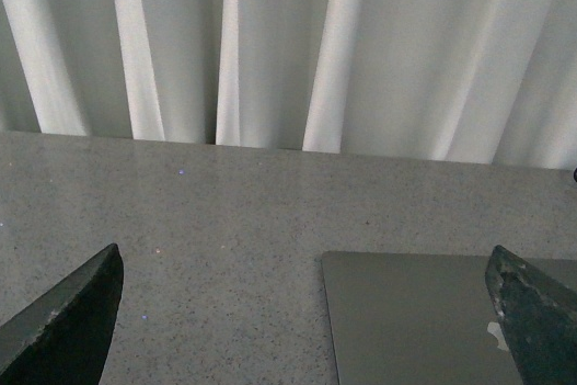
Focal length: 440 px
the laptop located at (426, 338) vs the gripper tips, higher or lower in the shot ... lower
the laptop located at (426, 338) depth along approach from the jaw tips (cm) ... 17.6
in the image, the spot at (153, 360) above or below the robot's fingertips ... below
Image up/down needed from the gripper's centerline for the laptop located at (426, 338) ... down
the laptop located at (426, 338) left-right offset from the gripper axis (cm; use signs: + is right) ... +13.6
